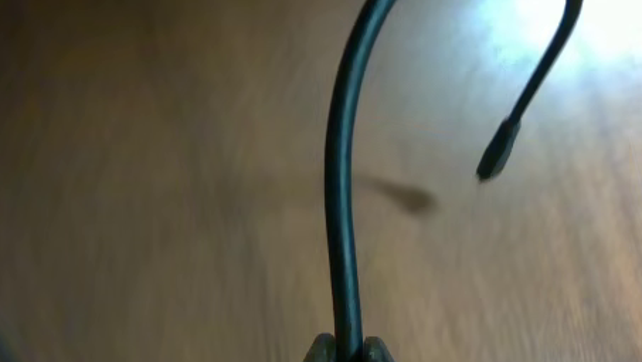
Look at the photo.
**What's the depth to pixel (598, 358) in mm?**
298 mm

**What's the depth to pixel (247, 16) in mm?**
294 mm

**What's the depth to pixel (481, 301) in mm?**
297 mm

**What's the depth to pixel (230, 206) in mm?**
295 mm

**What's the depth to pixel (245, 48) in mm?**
294 mm

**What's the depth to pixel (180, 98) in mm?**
294 mm

